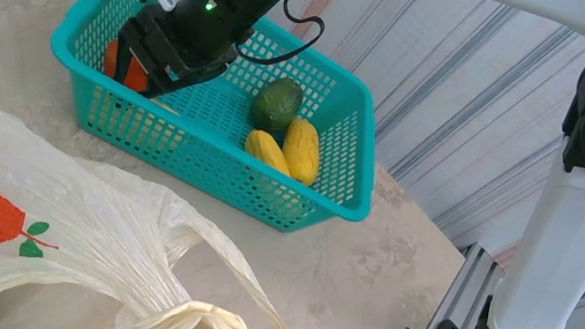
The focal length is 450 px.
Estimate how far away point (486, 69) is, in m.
0.644
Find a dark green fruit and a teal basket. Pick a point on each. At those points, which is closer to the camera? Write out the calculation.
Dark green fruit: at (277, 104), depth ≈ 58.5 cm
Teal basket: at (195, 144), depth ≈ 43.9 cm
Depths: 43.9 < 58.5
Closer: teal basket
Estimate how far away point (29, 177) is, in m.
0.269
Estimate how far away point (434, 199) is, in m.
0.769
